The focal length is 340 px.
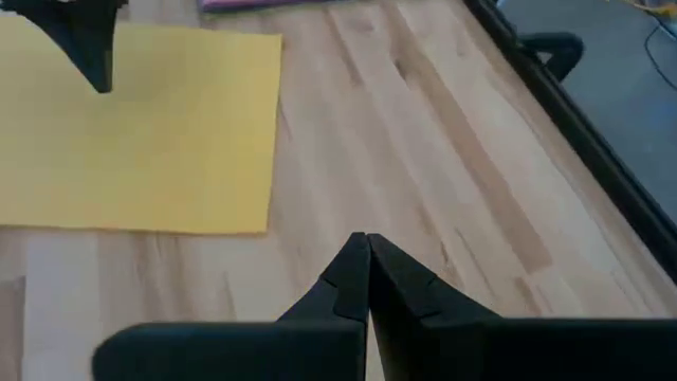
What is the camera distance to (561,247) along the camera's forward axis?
29.9cm

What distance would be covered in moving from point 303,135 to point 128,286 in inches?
7.29

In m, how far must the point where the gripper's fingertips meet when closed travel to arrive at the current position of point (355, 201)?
0.19

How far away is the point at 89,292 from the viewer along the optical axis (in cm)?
24.1

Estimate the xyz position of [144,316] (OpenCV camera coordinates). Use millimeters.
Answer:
(-133, 85, 238)

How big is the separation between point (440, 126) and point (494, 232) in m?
0.12

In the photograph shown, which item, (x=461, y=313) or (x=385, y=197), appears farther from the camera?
(x=385, y=197)

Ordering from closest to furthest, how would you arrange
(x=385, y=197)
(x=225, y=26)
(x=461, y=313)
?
(x=461, y=313), (x=385, y=197), (x=225, y=26)

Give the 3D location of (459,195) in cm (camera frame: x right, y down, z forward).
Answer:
(11.1, 0.1, 31.0)

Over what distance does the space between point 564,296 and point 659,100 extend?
2038 mm

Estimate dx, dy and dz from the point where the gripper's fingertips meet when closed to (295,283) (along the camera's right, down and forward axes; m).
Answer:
(-0.041, 0.048, 0.151)

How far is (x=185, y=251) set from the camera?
0.26 metres

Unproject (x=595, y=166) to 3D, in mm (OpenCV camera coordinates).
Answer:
(255, -28, 336)

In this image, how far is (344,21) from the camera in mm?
400

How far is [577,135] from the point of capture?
13.65 inches

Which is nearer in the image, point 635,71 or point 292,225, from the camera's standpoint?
point 292,225

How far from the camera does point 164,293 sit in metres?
0.25

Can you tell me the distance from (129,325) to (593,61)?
2.24m

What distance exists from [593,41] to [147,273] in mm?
2342

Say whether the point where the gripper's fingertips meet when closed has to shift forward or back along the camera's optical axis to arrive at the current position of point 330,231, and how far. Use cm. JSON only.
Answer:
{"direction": "forward", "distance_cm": 17.3}

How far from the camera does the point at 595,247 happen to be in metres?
0.30

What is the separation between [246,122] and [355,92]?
0.11 metres

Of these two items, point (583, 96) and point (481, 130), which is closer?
point (481, 130)

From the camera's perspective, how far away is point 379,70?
1.216 ft

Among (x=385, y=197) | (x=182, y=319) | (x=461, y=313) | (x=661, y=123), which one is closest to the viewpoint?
(x=461, y=313)

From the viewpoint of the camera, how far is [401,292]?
69mm

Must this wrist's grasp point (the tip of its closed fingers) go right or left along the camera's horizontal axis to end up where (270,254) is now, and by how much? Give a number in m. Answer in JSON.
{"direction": "left", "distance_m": 0.062}
